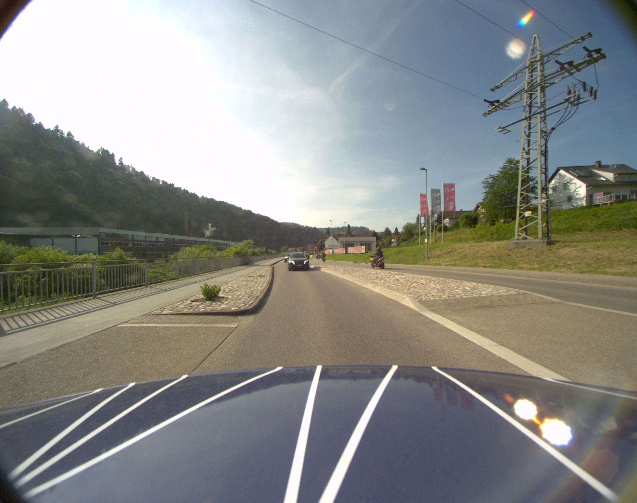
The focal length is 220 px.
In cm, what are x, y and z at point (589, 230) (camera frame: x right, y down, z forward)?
(3207, -280, 2660)

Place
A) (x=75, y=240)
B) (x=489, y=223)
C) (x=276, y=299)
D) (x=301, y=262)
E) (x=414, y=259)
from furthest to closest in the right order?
(x=75, y=240) > (x=489, y=223) > (x=414, y=259) > (x=301, y=262) > (x=276, y=299)

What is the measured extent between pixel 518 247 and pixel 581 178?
4509 cm

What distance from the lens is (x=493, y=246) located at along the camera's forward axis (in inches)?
648

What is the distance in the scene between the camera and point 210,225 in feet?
57.8

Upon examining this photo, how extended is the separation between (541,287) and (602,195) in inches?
2087

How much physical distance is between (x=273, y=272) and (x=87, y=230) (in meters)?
75.8

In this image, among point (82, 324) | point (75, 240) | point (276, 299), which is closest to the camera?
point (82, 324)

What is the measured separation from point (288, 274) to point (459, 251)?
13.8 meters

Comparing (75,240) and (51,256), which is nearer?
(51,256)

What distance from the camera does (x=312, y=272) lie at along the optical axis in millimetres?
18723

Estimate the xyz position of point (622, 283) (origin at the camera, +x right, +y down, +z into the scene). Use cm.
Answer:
(1047, 101, 773)

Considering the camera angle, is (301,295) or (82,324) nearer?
(82,324)

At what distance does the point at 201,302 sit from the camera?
7.45 metres

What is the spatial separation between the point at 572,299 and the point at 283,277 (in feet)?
44.1

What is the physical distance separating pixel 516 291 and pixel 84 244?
302 feet

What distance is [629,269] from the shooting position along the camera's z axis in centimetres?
905

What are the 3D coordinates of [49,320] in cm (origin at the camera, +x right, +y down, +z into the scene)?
(-662, 163, 547)

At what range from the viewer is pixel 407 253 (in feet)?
77.1

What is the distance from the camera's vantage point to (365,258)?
30.2m

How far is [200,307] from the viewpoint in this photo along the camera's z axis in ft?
22.4

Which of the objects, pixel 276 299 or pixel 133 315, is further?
pixel 276 299

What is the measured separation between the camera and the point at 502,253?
14.7 metres
